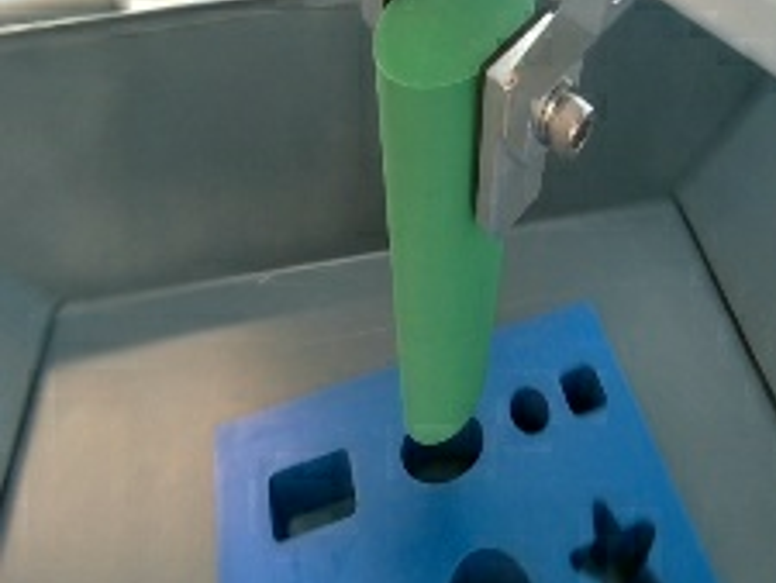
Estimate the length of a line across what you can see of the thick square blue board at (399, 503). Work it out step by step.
Physical size ≈ 23.6 cm
Edge pixels: (219, 503), (677, 503)
Size in the image = 677 - 219 = 458 px
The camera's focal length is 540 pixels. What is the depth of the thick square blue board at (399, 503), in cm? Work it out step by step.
Depth = focal length * physical size / size in the image = 540 * 23.6 / 458 = 27.8 cm
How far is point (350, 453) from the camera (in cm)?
28.9
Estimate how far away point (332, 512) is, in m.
0.32
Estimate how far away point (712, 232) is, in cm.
41.2
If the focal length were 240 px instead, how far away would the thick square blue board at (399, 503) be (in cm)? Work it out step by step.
Depth = focal length * physical size / size in the image = 240 * 23.6 / 458 = 12.4 cm
